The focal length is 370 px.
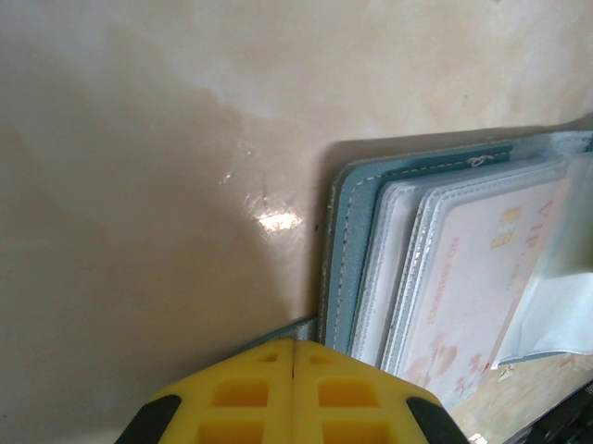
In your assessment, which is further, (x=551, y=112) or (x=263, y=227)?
(x=551, y=112)

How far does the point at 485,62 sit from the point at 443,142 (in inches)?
0.78

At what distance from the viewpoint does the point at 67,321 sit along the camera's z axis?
0.061m

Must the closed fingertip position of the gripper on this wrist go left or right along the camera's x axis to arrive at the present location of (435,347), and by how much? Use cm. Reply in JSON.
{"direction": "right", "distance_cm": 4.2}

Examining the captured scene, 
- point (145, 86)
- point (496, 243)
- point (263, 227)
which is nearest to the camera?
point (145, 86)

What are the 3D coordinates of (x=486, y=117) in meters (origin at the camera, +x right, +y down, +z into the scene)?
(0.050, -0.027, 0.092)

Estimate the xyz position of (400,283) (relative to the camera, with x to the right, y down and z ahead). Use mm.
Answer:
(26, 14, 85)

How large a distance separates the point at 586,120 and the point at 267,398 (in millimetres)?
130

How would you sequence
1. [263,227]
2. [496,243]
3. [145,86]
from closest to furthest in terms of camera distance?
[145,86]
[263,227]
[496,243]

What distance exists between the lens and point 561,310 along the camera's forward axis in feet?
0.540

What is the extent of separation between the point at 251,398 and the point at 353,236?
0.129 ft

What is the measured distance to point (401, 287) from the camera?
0.086 m

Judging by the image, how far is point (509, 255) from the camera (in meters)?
0.106

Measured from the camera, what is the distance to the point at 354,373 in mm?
73

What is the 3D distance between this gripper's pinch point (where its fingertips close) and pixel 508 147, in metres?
0.079

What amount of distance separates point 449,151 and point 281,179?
1.73 inches

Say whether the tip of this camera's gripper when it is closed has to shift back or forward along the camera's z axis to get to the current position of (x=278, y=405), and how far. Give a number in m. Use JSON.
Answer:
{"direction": "back", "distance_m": 0.032}

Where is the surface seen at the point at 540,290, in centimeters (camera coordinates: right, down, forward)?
(10.1, 2.6, 14.5)

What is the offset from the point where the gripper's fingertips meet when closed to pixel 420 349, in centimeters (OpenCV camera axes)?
(3.6, 0.1, 0.9)

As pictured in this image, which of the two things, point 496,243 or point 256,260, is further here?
point 496,243

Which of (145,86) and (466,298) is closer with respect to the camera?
(145,86)

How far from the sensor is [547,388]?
268 millimetres

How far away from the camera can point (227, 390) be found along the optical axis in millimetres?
72

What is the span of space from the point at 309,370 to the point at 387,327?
0.028m

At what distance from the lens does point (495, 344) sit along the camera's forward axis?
0.436 feet

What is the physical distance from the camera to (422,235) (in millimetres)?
79

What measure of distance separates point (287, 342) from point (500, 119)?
0.080 metres
